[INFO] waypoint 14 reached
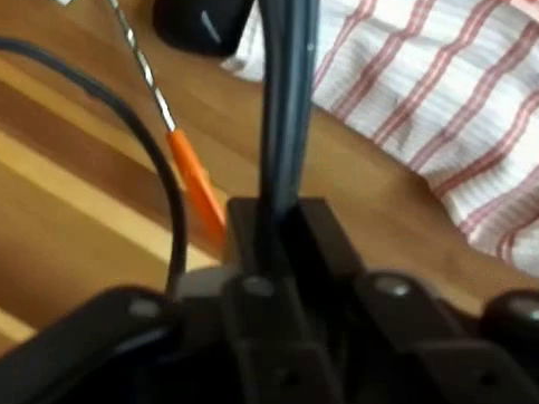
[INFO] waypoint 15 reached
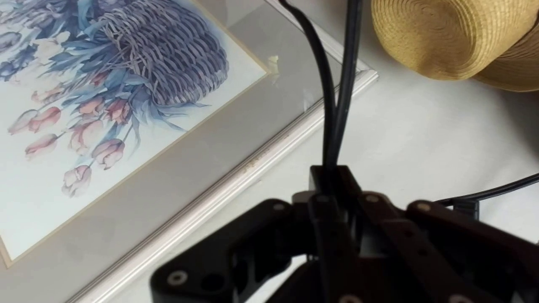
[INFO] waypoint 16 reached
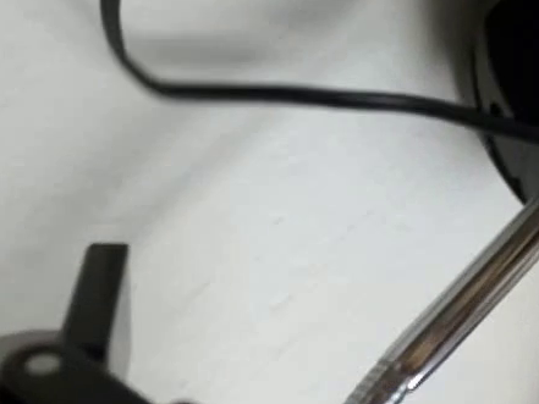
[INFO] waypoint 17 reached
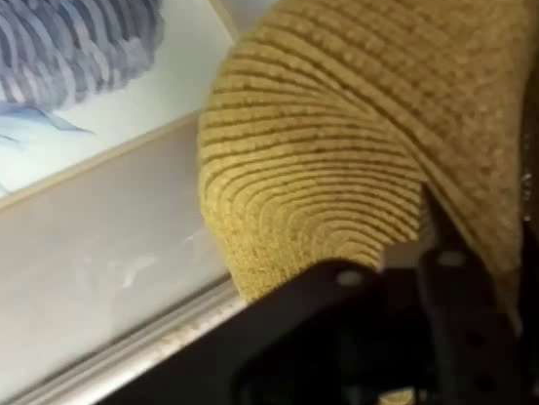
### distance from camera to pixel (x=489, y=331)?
approximately 9.8 cm

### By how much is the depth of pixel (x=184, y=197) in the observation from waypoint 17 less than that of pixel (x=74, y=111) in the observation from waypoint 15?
7.8 cm

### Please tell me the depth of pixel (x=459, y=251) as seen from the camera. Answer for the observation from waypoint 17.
approximately 12.9 cm

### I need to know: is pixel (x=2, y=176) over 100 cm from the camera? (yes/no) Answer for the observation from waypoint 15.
no

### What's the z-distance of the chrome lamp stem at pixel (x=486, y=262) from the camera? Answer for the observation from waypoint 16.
approximately 28.6 cm

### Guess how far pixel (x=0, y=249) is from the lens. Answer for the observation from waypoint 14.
approximately 45.3 cm

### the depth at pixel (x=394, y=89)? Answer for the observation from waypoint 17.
approximately 14.3 cm

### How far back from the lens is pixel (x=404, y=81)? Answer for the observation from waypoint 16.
approximately 35.7 cm

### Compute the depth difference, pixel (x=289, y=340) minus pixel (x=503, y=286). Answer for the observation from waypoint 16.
approximately 8.5 cm

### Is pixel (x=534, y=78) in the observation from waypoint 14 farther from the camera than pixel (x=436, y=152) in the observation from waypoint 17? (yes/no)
yes

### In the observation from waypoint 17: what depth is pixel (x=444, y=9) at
approximately 14.4 cm

